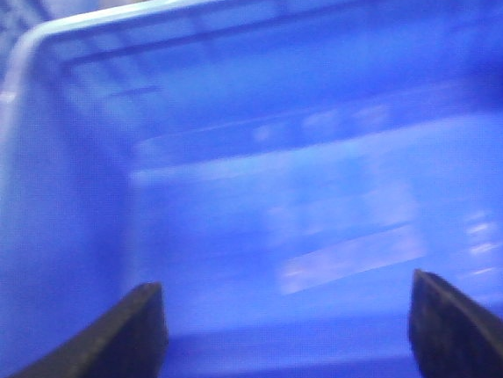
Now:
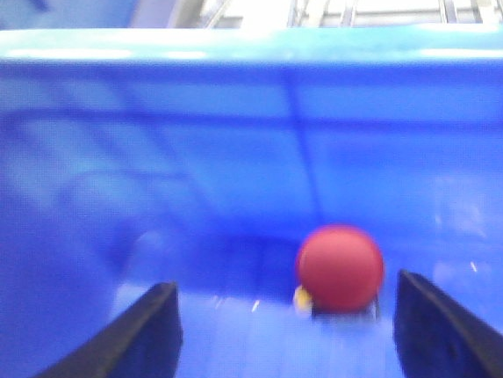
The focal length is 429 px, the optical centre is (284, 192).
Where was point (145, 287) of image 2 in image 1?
[149, 169]
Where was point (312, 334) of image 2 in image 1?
[248, 168]
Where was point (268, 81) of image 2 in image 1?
[183, 16]
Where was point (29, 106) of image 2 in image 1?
[74, 56]
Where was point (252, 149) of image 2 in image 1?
[187, 57]
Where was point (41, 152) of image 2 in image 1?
[81, 85]
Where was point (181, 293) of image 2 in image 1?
[171, 167]
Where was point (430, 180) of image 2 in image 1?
[276, 57]
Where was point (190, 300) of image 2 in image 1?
[177, 169]
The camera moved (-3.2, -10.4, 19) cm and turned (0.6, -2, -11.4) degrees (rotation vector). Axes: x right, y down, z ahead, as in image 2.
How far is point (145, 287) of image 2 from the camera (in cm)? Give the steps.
In image 1: (149, 169)
Lens distortion: small
With the camera's turn undone = (149, 169) rotated by (-0.6, 2, 11.4) degrees = (172, 149)
Shift in y = 149 − 287 = -138 px
Pixels from centre = 149 − 192 = -43 px
Depth = (focal length × move down − pixels from centre × move ahead) ÷ shift = (429 × (-10.4) − (-43) × 19) ÷ (-138) = (-4461.6 − (-817)) ÷ (-138) = -3644.6 ÷ (-138) = 26.4 cm
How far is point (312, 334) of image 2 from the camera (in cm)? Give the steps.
In image 1: (248, 168)
Lens distortion: small
With the camera's turn undone = (248, 168) rotated by (-0.6, 2, 11.4) degrees = (268, 167)
Shift in y = 167 − 334 = -167 px
Pixels from centre = 167 − 192 = -25 px
Depth = (focal length × move down − pixels from centre × move ahead) ÷ shift = (429 × (-10.4) − (-25) × 19) ÷ (-167) = (-4461.6 − (-475)) ÷ (-167) = -3986.6 ÷ (-167) = 23.9 cm
